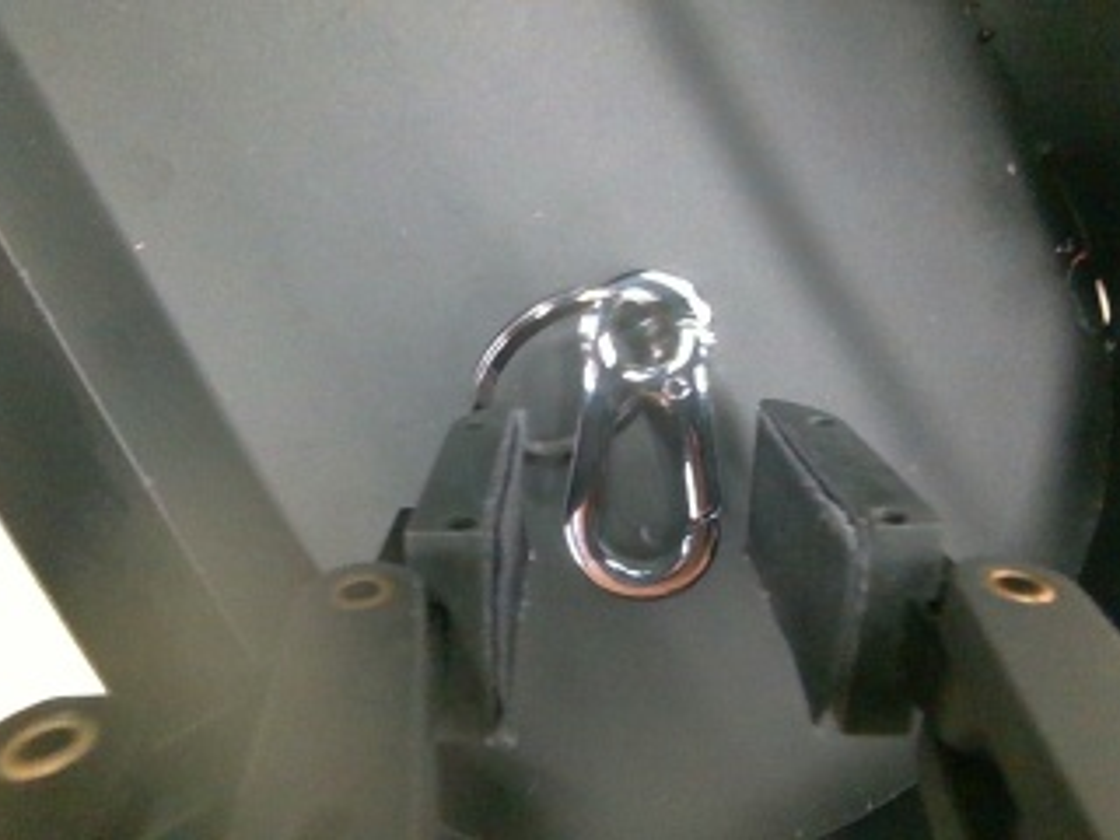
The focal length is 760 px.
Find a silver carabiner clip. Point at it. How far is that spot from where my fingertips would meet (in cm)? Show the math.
Where the fingertips would meet: at (632, 463), depth ~ 11.2 cm
Silver carabiner clip: at (642, 313), depth ~ 12.0 cm
Ahead = object depth - fingertip depth = 12.0 - 11.2 = 0.8 cm
Right of the fingertips ~ 0.2 cm
Down from the fingertips ~ -2.3 cm
Straight-line distance = sqrt(ahead**2 + right**2 + down**2) = sqrt(0.8**2 + 0.2**2 + (-2.3)**2) = 2.4 cm
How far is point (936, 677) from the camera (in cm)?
7.0
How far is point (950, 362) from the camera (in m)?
0.122
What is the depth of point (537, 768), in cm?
12.6
